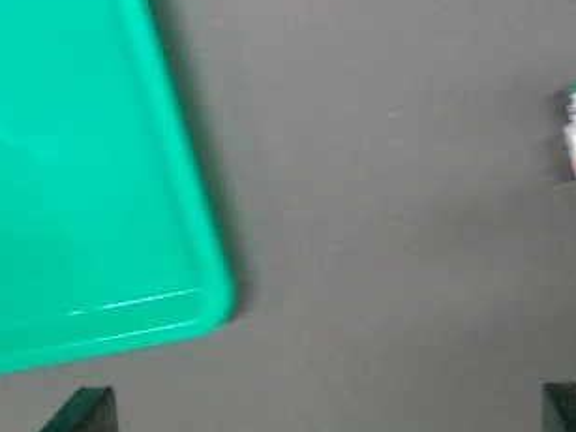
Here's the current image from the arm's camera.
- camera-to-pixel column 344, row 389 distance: 58.8 cm.
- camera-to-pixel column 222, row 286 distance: 53.4 cm.
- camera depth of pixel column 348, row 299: 55.7 cm.
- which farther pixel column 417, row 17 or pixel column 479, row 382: Pixel column 479, row 382.
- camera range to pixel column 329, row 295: 55.8 cm.
